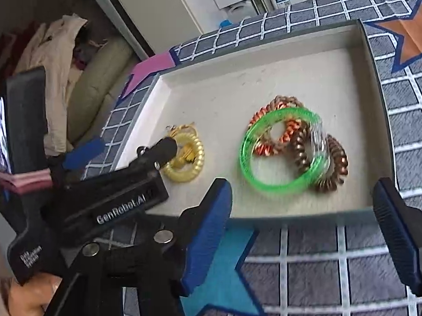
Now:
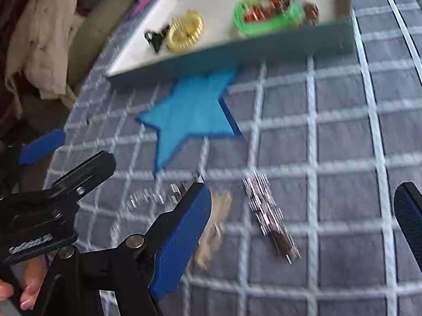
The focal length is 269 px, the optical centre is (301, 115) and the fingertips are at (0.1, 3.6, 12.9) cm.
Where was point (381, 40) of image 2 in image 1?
out of view
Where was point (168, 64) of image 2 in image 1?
[170, 220]
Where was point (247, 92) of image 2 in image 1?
[269, 266]
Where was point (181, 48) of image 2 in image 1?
[182, 177]
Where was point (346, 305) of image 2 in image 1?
out of view
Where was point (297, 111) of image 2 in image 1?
[328, 298]
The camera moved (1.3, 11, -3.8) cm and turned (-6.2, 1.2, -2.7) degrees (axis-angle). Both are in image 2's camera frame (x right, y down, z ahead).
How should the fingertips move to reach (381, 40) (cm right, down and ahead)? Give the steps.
Same point in image 1: out of view, so can't triangulate
Estimated depth ≈ 21.7 cm
Right of the camera ≈ 6.9 cm
Down from the camera ≈ -6.5 cm
Offset = (right, down, depth) − fingertips = (6.9, -6.5, 21.7) − (0.1, 3.6, 12.9) = (6.8, -10.1, 8.8) cm
Between the fingers? no
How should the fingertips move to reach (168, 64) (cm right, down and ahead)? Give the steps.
Same point in image 1: (170, 220)
Lens distortion: too large to triangulate
Estimated depth ≈ 23.8 cm
Right of the camera ≈ -13.0 cm
Down from the camera ≈ -5.0 cm
Offset = (right, down, depth) − fingertips = (-13.0, -5.0, 23.8) − (0.1, 3.6, 12.9) = (-13.1, -8.6, 10.9) cm
Between the fingers? no
